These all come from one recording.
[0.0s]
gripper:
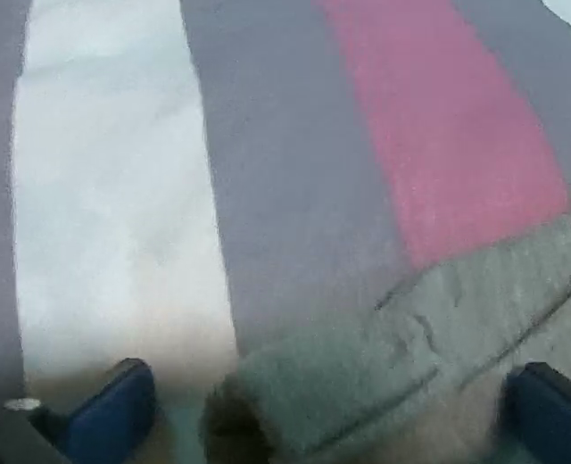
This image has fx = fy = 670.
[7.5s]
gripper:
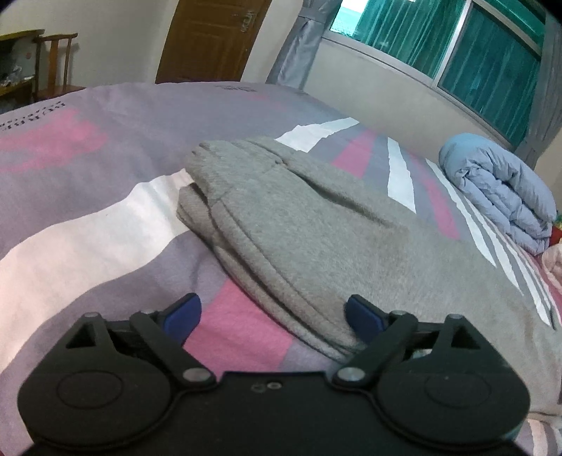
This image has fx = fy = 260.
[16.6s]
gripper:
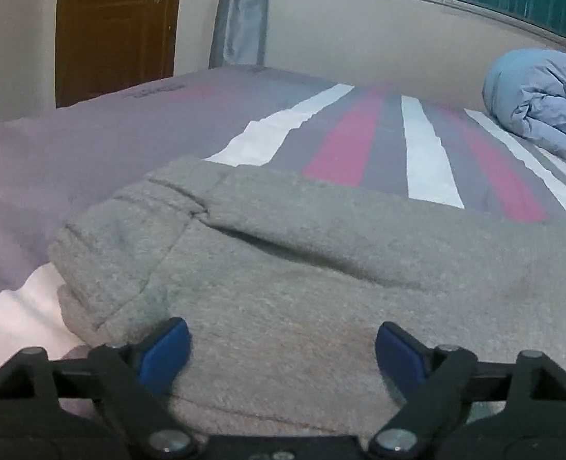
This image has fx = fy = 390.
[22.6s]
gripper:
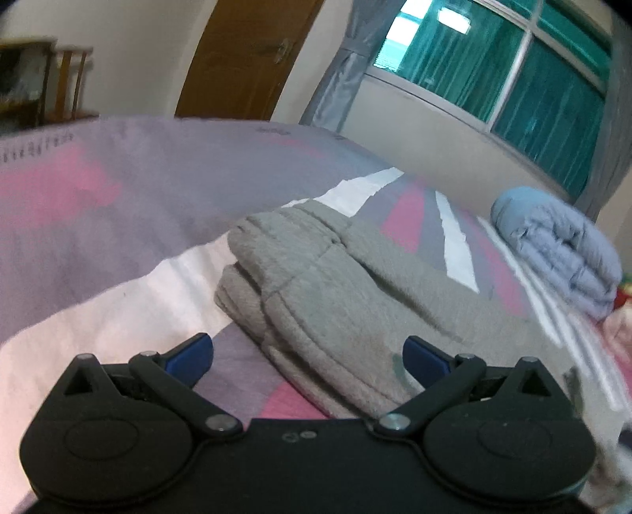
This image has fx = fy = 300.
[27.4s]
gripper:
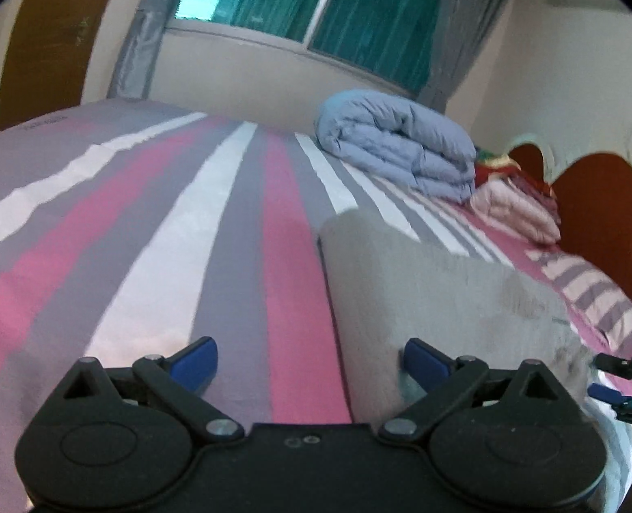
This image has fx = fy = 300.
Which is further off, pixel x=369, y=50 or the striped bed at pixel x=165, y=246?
Pixel x=369, y=50.
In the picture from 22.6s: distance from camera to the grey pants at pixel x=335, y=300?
0.154 meters.
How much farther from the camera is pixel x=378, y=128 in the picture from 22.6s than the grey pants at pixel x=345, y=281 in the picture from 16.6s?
1.302 meters.
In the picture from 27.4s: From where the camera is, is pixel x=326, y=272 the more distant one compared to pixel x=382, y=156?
No.
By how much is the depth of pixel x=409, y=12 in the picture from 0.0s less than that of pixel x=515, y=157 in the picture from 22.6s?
1.057 meters.
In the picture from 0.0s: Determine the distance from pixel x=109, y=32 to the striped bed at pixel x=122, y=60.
0.017 meters.
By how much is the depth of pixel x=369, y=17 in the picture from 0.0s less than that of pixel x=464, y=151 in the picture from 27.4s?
0.606 meters.
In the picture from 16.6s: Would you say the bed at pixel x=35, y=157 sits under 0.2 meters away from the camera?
No.
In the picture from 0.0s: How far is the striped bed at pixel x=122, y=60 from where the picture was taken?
0.190 meters.
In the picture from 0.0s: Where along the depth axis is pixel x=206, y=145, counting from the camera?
0.169 meters.
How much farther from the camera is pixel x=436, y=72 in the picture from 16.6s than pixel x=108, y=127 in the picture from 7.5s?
1.213 meters.
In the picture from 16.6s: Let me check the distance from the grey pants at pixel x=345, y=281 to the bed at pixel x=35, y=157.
0.315 meters.
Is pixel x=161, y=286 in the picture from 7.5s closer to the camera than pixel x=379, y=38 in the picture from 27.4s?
Yes.
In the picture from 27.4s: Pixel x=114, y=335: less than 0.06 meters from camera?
No.
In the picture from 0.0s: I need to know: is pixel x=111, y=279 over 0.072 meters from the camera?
Yes.
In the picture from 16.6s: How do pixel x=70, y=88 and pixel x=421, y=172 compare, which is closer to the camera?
Pixel x=421, y=172.
